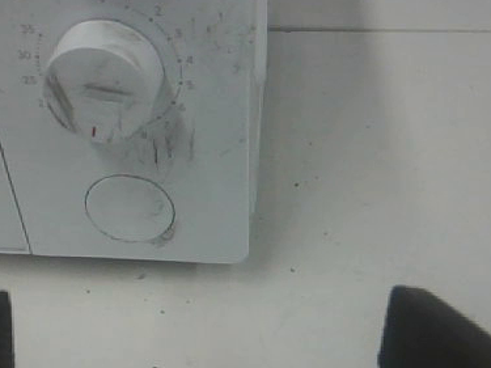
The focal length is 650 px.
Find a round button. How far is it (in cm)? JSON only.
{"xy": [127, 208], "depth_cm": 25.8}
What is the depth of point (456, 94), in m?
0.402
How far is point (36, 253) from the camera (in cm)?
28.1
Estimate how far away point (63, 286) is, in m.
0.291
